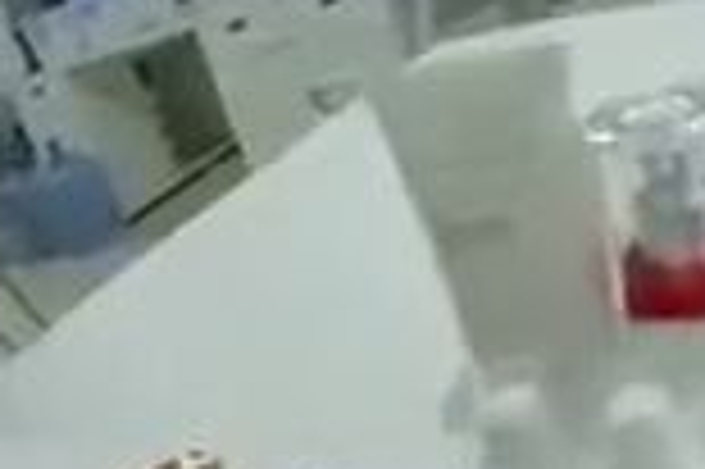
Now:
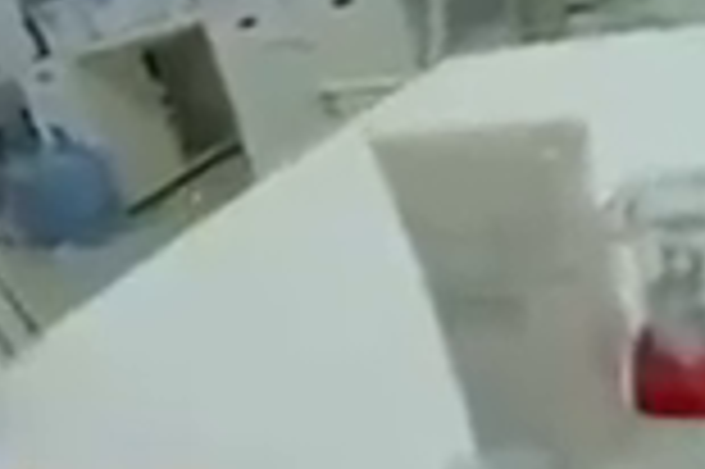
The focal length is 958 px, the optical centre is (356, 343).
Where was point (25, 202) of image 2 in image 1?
[21, 218]
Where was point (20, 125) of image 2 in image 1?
[14, 141]
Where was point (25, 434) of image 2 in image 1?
[35, 418]
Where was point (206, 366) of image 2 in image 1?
[212, 344]
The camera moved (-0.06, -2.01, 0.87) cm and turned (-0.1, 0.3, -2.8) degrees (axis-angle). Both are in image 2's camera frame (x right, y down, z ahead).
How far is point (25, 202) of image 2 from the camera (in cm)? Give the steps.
Same point in image 1: (21, 218)
Lens distortion: too large to triangulate
Estimated depth ≈ 366.0 cm
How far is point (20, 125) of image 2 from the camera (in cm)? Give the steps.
Same point in image 1: (14, 141)
Lens distortion: too large to triangulate
Estimated depth ≈ 381.9 cm
